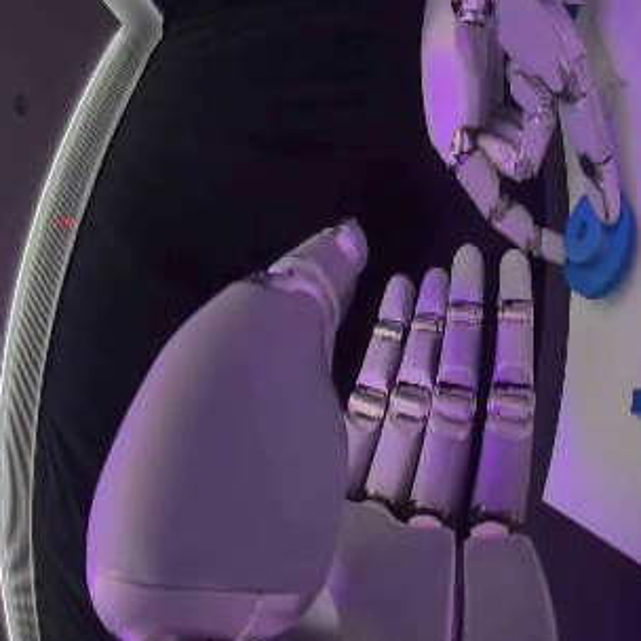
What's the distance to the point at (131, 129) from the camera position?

88.1 cm

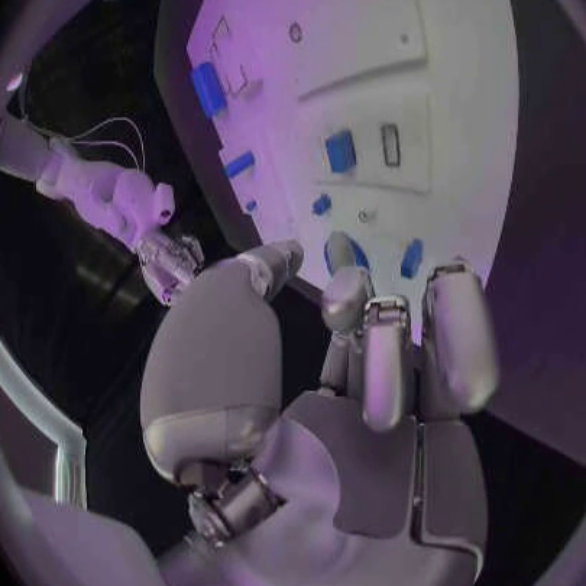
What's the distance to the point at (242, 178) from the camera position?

29.2 cm

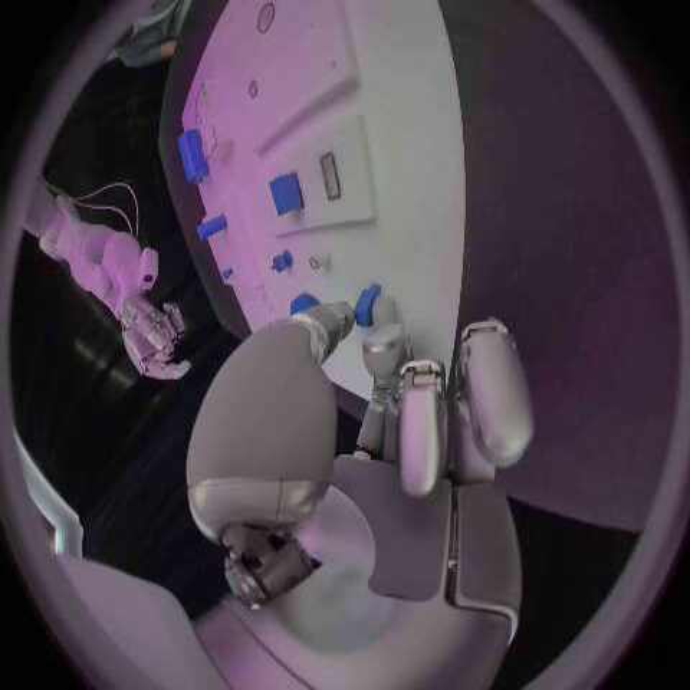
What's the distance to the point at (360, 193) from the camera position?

10.5 cm

